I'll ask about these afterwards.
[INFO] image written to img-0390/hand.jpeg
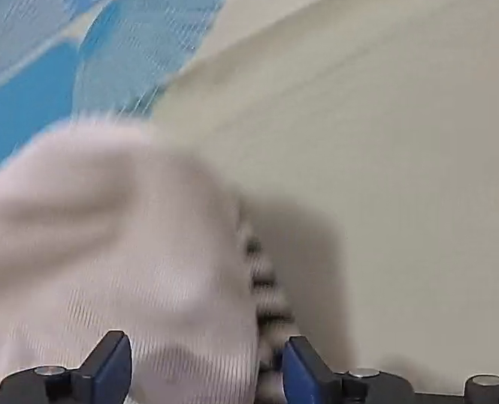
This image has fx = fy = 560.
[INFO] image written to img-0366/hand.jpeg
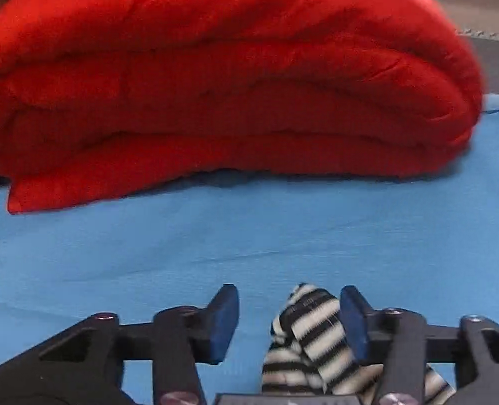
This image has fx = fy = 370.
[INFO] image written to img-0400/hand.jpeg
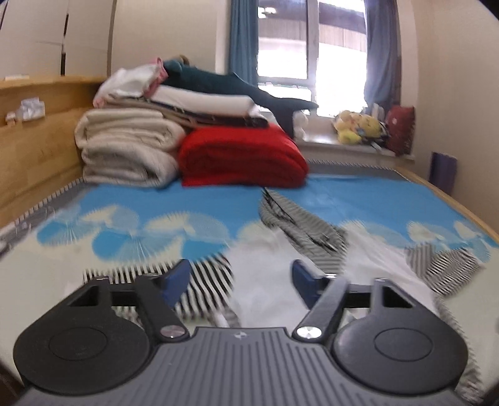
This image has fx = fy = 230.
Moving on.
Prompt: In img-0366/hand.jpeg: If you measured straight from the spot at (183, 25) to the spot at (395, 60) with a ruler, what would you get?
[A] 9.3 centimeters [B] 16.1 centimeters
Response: B

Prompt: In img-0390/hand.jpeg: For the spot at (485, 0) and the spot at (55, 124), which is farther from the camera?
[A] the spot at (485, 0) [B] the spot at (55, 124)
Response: B

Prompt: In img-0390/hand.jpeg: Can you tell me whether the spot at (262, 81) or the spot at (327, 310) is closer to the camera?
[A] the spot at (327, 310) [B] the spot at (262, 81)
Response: A

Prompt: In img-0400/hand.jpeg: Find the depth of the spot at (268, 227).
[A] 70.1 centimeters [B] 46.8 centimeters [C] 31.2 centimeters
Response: A

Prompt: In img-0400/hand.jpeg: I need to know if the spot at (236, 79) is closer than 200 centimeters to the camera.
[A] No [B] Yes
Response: B

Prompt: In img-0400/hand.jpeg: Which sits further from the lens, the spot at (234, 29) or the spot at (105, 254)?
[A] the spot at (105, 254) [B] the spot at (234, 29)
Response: B

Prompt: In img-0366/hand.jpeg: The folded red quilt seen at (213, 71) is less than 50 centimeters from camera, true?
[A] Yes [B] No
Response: A

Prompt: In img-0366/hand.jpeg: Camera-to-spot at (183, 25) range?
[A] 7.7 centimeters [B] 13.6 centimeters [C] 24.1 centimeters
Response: C

